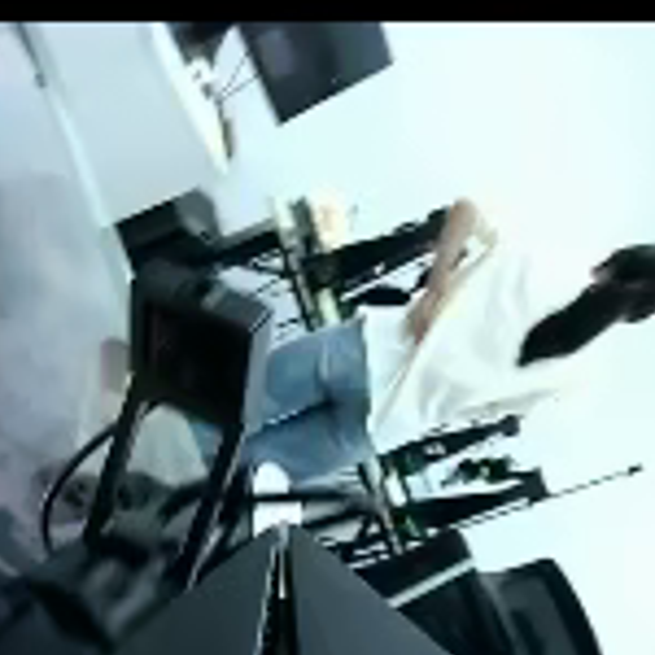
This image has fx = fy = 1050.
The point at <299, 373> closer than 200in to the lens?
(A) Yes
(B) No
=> (A) Yes
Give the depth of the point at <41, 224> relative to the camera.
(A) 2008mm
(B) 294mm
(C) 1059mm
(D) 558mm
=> (C) 1059mm
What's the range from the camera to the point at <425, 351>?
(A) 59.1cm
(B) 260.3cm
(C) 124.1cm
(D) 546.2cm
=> (B) 260.3cm
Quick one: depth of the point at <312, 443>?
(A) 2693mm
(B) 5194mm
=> (A) 2693mm
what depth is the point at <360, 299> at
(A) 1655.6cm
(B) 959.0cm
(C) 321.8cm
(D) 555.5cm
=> (C) 321.8cm
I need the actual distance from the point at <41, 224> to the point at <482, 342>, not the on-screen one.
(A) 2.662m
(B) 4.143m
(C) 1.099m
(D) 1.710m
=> (D) 1.710m
